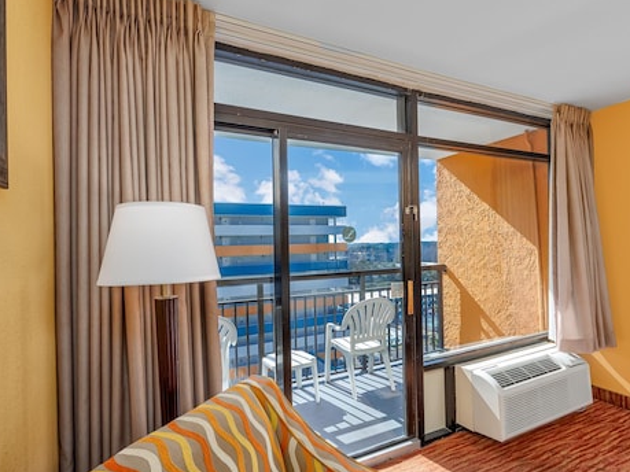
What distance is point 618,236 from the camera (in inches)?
120

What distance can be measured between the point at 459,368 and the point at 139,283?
229 centimetres

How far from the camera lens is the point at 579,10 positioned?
1.83m

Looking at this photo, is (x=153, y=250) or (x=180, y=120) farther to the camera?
(x=180, y=120)

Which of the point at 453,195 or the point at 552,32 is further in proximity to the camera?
the point at 453,195

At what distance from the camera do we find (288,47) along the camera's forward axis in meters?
2.04

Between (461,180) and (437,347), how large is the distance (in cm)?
132

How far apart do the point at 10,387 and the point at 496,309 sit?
10.4 feet

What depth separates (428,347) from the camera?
2796 millimetres

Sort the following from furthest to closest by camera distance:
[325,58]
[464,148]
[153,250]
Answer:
[464,148] > [325,58] > [153,250]

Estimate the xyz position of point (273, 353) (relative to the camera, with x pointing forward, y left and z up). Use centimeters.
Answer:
(211, 23, -65)

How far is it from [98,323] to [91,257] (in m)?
0.26

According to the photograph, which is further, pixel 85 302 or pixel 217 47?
pixel 217 47

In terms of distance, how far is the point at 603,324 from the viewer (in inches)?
117

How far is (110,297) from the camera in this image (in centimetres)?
151

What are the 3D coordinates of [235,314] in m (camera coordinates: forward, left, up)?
(2.07, 0.43, -0.43)

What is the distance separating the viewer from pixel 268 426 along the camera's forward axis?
4.07 ft

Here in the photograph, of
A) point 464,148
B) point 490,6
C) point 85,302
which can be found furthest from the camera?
point 464,148

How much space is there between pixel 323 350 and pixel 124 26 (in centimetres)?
208

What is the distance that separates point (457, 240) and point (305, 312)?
4.72ft

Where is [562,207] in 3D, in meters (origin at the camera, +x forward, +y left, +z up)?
(2.95, -1.90, 0.21)

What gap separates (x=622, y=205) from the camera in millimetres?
3006

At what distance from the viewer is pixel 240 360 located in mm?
2119
